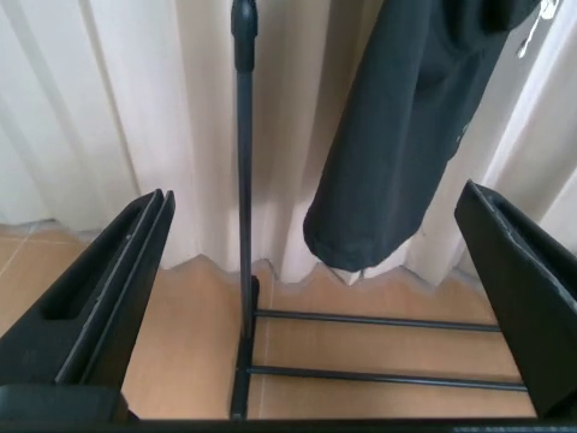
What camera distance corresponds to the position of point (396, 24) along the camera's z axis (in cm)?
30.0

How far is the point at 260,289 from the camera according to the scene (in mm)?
1184

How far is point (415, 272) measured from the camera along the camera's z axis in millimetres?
1209

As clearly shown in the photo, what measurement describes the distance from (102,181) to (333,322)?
2.440ft

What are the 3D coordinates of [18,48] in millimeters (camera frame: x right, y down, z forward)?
(-561, -349, 812)

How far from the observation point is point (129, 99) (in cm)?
82.2

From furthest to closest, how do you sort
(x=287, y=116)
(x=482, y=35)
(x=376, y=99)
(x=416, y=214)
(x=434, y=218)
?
(x=434, y=218) > (x=287, y=116) > (x=416, y=214) > (x=482, y=35) > (x=376, y=99)

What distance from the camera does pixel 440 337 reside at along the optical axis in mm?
1101

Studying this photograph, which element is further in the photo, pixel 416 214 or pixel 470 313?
pixel 470 313

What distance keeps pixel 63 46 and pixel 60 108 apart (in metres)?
0.164

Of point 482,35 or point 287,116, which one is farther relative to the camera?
point 287,116

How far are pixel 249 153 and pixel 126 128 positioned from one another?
39.7 centimetres

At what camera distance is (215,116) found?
0.854 metres

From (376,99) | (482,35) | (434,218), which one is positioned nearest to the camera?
(376,99)

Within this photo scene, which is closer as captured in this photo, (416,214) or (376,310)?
(416,214)

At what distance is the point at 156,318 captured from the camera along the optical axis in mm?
1093

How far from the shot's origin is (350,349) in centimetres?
105.9

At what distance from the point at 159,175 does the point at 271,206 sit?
29.2cm

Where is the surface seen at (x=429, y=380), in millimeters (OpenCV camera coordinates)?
(357, 415, 1001)

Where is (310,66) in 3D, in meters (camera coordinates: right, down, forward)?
(0.041, -0.282, 0.741)

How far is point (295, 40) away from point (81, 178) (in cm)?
71.3

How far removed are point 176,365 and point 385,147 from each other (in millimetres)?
868

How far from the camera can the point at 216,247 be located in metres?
1.173
